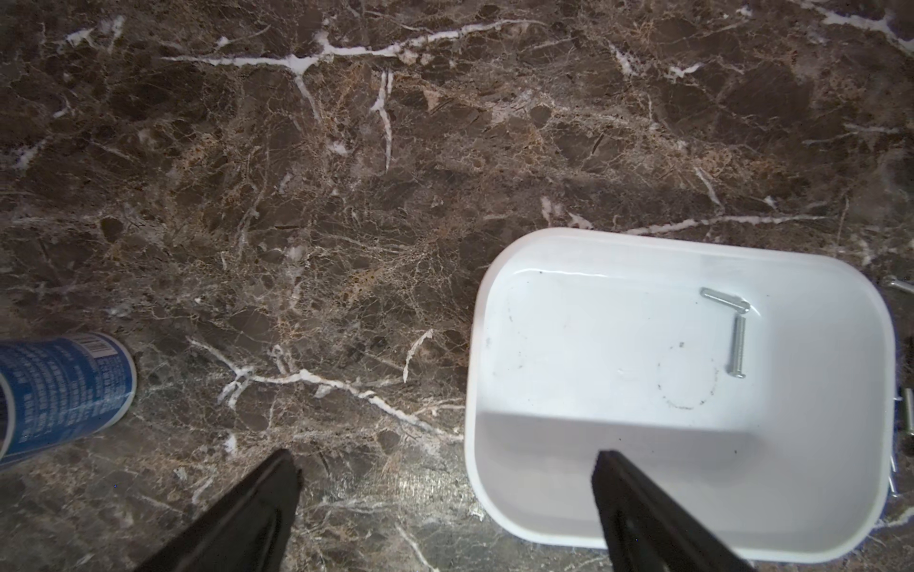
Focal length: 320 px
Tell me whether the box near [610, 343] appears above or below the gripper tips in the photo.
above
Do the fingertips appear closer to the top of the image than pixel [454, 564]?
yes
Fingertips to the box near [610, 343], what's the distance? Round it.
8 in
